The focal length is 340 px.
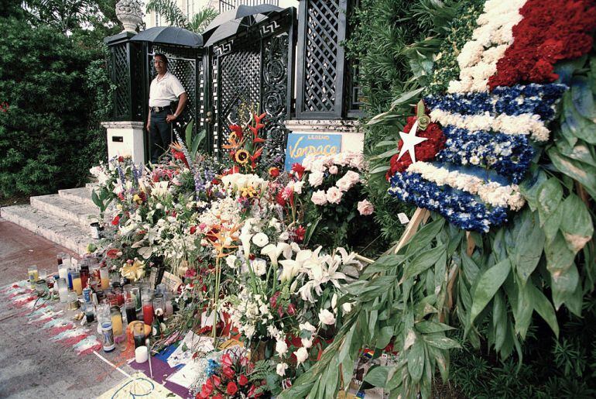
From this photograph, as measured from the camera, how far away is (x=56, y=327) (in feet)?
9.25

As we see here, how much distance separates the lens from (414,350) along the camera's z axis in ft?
3.67

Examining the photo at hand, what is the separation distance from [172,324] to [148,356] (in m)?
0.31

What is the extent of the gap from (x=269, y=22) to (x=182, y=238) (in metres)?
3.61

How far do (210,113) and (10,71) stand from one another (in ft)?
14.2

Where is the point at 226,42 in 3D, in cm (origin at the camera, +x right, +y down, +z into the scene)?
(-125, -273, 584)

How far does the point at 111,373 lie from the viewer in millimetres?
2238

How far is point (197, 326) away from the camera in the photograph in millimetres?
2578

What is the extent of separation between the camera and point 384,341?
4.18 ft

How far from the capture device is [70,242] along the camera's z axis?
182 inches

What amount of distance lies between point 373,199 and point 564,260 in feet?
4.83

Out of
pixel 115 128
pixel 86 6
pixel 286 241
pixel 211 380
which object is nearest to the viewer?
pixel 211 380

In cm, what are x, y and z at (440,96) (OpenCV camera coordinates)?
(56, -41, 133)

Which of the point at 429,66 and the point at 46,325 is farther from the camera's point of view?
the point at 46,325

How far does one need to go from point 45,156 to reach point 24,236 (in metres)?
2.51

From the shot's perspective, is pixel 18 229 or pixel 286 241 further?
pixel 18 229

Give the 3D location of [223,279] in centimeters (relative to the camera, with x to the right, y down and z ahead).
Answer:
(-58, 62, 259)

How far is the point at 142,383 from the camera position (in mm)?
2107

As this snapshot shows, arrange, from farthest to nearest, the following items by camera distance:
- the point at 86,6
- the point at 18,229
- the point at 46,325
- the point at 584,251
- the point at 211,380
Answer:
the point at 86,6
the point at 18,229
the point at 46,325
the point at 211,380
the point at 584,251

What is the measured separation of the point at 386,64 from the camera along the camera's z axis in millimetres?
2072

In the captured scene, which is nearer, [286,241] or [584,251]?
[584,251]

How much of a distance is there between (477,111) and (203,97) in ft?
19.6

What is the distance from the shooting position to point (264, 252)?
1.93 metres
